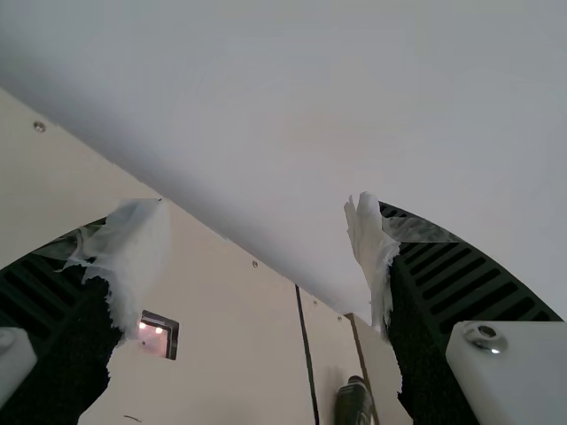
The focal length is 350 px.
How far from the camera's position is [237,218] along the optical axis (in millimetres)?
703

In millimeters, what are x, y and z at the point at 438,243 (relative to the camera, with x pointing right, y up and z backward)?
(44, -10, -97)

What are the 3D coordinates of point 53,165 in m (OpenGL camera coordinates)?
(-0.281, 0.051, -0.418)

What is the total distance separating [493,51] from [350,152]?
249mm

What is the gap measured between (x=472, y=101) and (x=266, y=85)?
0.324 meters

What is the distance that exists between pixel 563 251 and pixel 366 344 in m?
0.581

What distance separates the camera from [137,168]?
1.906 ft

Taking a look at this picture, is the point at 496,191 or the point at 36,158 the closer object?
the point at 36,158

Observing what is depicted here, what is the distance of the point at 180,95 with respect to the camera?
1.634 ft

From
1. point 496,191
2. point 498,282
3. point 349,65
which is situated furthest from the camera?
point 496,191

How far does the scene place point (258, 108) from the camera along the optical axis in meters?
0.526

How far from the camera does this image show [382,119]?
1.818ft

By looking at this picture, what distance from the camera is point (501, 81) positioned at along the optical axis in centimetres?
51.4

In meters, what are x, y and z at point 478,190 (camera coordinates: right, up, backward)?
(0.388, 0.032, -0.681)

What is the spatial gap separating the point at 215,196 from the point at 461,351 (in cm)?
61.1

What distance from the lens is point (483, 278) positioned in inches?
3.31

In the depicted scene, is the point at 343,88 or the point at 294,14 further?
the point at 343,88

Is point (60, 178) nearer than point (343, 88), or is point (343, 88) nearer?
point (60, 178)

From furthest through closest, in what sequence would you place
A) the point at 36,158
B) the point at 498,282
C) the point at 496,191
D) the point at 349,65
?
the point at 496,191 > the point at 349,65 > the point at 36,158 > the point at 498,282

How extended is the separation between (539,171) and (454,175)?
0.162 meters

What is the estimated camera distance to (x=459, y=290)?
0.081 meters

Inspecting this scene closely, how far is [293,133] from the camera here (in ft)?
1.851

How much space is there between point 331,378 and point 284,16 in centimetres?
74.3
